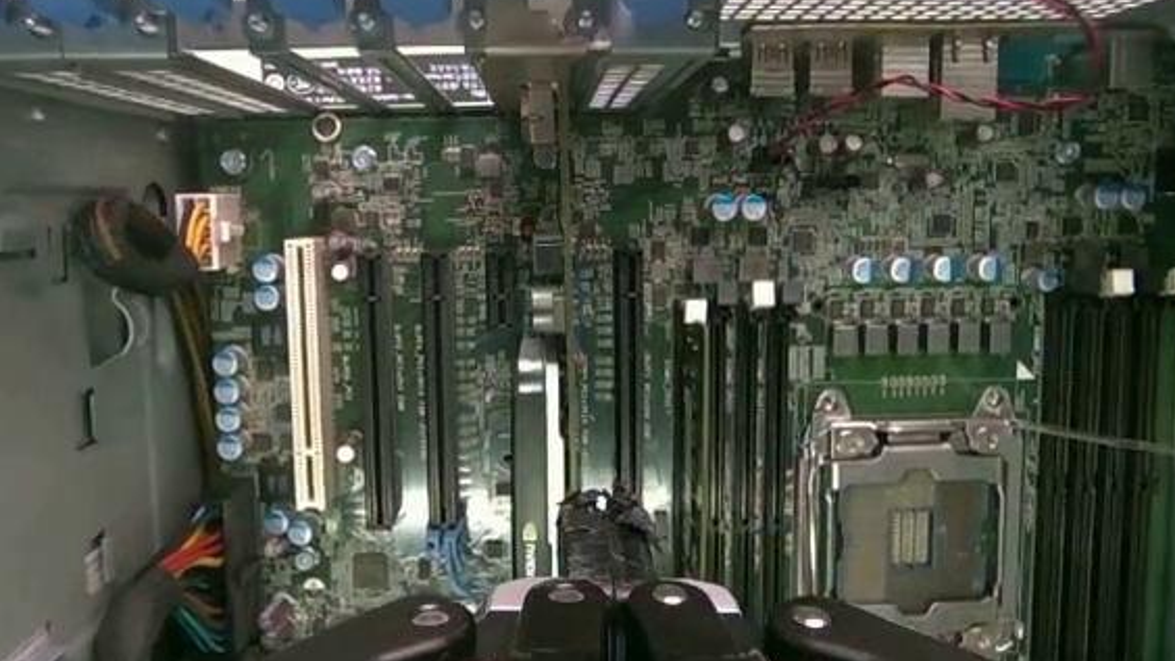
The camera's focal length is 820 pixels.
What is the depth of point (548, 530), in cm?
20.2
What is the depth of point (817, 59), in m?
0.245
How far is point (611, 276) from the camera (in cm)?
26.5
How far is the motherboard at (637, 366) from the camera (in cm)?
26.8
